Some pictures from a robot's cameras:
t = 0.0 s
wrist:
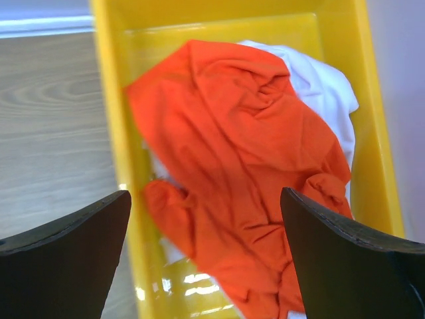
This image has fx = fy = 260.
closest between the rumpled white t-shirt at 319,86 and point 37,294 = point 37,294
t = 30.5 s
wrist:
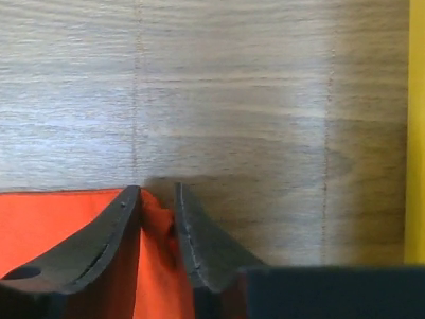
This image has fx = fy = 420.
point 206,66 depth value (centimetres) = 14.9
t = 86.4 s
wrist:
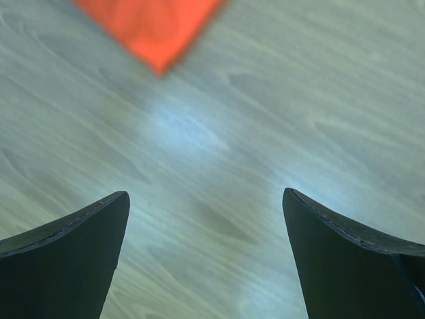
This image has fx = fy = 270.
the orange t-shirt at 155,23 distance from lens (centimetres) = 30.6
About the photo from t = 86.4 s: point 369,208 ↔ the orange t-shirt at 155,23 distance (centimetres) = 30.9
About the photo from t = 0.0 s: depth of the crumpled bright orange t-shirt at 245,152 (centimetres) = 23.5
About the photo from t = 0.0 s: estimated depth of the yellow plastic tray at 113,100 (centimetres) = 20.8
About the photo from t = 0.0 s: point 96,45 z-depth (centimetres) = 28.6
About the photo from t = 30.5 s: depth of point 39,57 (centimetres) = 15.4
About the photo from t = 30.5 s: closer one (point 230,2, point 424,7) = point 424,7
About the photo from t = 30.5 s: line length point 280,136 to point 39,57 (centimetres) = 9.5
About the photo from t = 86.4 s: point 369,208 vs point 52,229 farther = point 369,208
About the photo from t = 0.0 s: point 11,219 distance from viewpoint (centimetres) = 26.5
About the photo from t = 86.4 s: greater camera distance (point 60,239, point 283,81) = point 283,81
